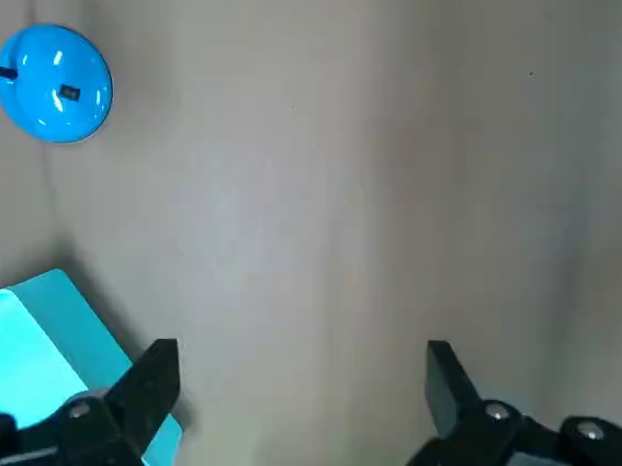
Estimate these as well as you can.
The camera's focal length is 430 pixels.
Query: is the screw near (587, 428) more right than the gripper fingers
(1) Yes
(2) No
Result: 1
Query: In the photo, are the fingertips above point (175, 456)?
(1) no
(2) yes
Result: 2
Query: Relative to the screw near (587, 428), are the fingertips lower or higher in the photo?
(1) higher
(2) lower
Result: 1
